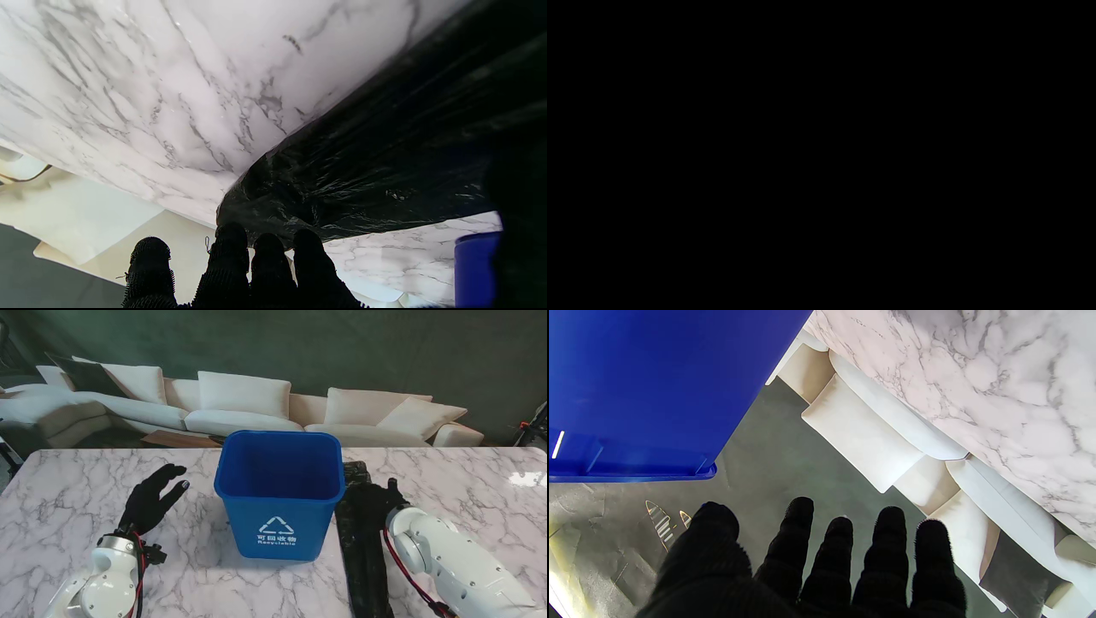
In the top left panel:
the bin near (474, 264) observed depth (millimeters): 149
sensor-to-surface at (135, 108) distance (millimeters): 136
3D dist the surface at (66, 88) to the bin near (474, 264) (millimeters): 277
